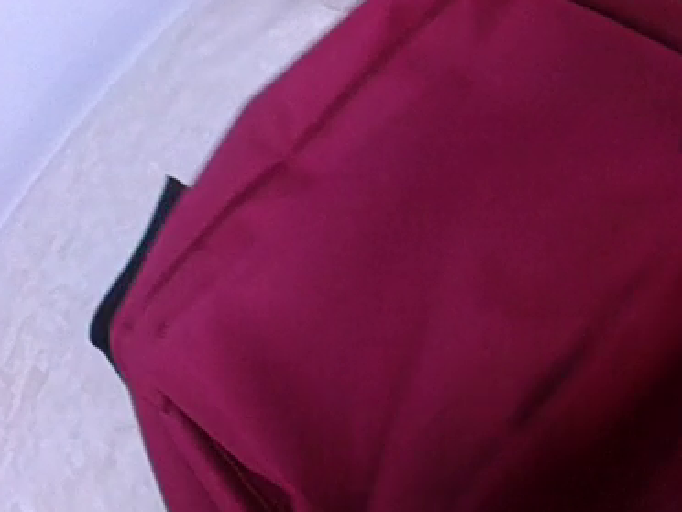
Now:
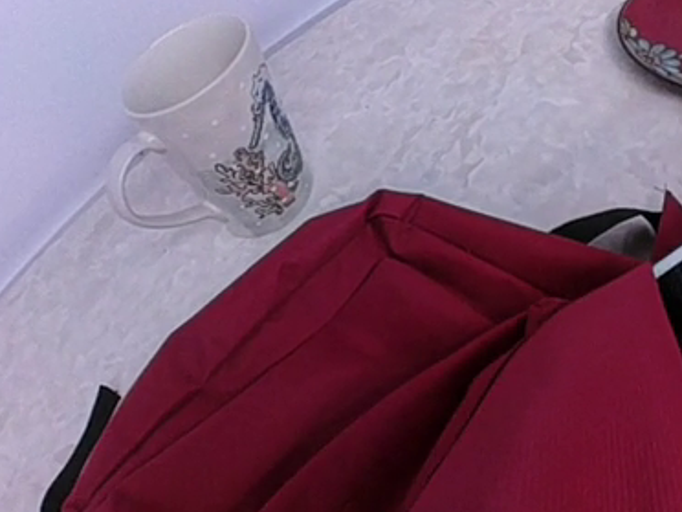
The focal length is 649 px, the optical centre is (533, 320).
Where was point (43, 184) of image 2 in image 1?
[118, 5]
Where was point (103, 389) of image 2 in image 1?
[170, 182]
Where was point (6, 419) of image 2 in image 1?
[69, 247]
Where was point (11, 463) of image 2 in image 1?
[71, 292]
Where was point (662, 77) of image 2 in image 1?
out of view
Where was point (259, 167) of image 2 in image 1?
out of view
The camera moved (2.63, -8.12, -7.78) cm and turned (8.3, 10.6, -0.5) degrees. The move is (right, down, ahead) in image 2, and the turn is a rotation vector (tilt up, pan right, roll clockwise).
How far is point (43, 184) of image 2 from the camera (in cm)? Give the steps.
Match in image 1: (118, 5)
Lens distortion: too large to triangulate
Estimated depth ≈ 44.6 cm
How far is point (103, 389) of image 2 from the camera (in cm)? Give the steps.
Match in image 1: (170, 182)
Lens distortion: too large to triangulate
Estimated depth ≈ 37.4 cm
